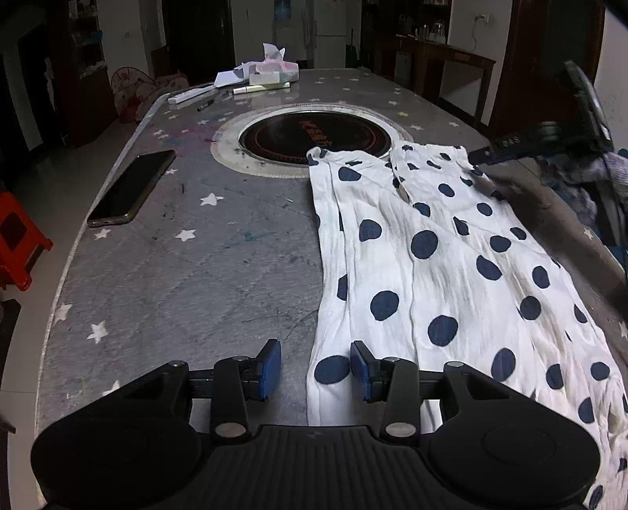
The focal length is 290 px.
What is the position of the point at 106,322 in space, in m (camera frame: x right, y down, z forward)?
(-0.177, 0.039, 0.199)

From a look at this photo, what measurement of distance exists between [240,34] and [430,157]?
4750 mm

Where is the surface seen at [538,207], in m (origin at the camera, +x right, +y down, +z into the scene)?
(0.311, -0.095, 0.313)

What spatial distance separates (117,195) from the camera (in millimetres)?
309

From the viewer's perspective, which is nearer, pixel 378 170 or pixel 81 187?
pixel 378 170

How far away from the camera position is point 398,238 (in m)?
0.21

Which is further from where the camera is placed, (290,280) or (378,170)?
(378,170)

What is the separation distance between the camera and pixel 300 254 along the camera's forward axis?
246mm

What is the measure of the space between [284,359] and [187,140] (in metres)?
0.42

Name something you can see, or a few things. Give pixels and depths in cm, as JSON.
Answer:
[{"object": "grey tabletop", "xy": [196, 267], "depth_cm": 23.8}]

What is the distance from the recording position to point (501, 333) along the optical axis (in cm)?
15.3

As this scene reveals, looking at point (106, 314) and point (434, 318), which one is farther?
point (106, 314)

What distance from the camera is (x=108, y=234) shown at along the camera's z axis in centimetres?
27.3

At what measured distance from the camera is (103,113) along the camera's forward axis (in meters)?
2.49

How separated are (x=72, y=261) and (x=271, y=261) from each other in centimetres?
24.1

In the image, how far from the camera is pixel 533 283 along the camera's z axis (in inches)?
7.73

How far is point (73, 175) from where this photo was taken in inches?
73.71

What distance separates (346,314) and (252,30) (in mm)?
4941
